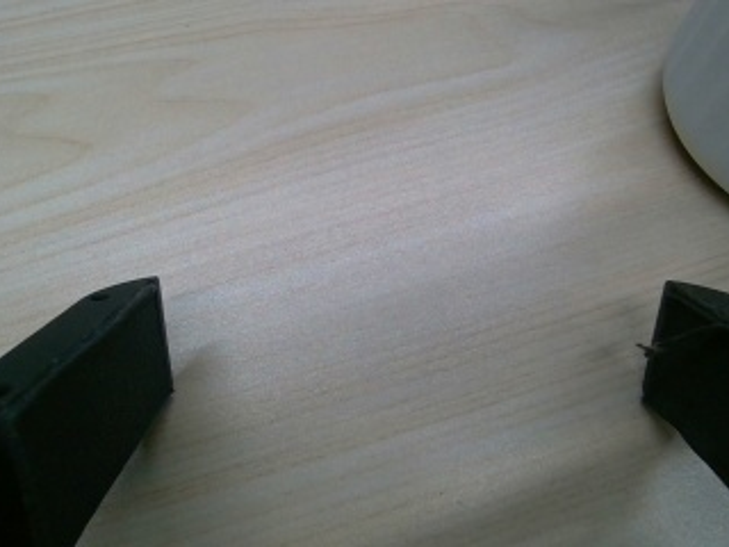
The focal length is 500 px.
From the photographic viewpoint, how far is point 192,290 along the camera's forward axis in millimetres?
110

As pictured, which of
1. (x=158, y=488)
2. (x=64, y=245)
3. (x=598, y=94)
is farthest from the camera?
(x=598, y=94)

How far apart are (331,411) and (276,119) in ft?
0.252

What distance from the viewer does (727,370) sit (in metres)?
0.072

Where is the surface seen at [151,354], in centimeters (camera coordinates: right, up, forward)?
(-3.5, -1.3, 8.0)

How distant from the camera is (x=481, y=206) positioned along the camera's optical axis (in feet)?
0.393

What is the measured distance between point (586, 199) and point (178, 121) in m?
0.106

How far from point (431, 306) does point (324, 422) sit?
0.034 metres

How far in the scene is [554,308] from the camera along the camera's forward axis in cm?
10.9

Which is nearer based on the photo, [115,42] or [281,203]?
[281,203]

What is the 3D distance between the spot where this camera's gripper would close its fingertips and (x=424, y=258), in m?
0.012

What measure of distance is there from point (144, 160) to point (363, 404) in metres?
0.082

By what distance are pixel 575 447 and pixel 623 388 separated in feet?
0.055

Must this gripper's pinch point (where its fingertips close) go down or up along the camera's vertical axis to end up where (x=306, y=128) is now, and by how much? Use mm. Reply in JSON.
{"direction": "up", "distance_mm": 45}

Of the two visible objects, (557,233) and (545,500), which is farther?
(557,233)

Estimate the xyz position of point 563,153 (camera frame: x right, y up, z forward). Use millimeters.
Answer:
(51, 31, 126)

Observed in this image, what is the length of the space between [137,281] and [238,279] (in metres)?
0.030

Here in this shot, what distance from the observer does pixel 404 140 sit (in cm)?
12.8

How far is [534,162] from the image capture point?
0.411 feet

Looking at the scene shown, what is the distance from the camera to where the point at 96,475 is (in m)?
0.068

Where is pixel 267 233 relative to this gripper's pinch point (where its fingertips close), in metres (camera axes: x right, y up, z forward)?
(-0.032, 0.017, 0.003)

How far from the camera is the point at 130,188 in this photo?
0.397 feet

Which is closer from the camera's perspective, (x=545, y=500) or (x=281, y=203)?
(x=545, y=500)

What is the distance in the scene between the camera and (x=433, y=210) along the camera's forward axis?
11.9 cm

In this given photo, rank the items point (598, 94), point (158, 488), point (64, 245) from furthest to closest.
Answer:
point (598, 94)
point (64, 245)
point (158, 488)

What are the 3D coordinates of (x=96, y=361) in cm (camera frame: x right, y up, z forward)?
(-3.7, -1.2, 6.7)

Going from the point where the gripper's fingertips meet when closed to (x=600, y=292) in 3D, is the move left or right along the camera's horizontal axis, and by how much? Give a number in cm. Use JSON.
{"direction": "right", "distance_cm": 4.4}
